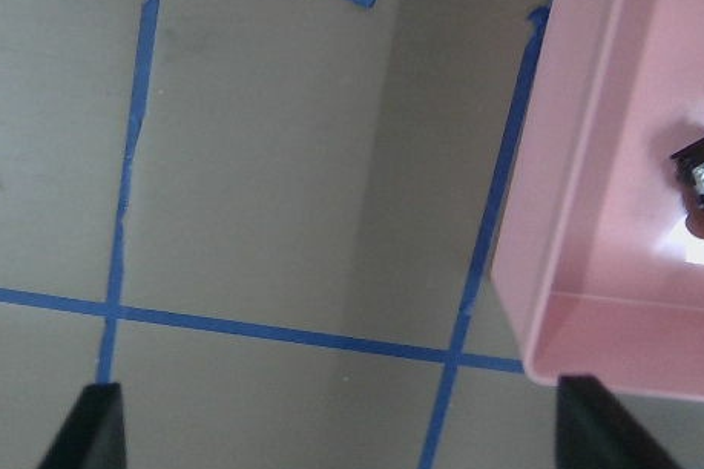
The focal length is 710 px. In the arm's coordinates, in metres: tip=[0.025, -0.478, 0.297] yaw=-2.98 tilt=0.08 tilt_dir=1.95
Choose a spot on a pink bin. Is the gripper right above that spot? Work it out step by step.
Pink bin: pixel (655, 55)
Spot straight below the gripper: (296, 146)
Error right in the image ≈ 0.223 m
Error up in the image ≈ 0.051 m
Image right, in the arm's axes = (cos(yaw), sin(yaw)) = (cos(-2.98), sin(-2.98)) = (-0.987, -0.161)
Image up, in the arm's axes = (-sin(yaw), cos(yaw)) = (0.161, -0.987)
Move = error right × image right + error up × image up = 0.223 × (-0.987, -0.161) + 0.051 × (0.161, -0.987) = (-0.212, -0.086) m
Target = tip + move = (0.025, -0.478) + (-0.212, -0.086) = (-0.187, -0.564) m
Length of the move = √((-0.212)² + (-0.086)²) = 0.229 m
Lined up (within 0.02 m)? 0.229 ≥ 0.02, so no
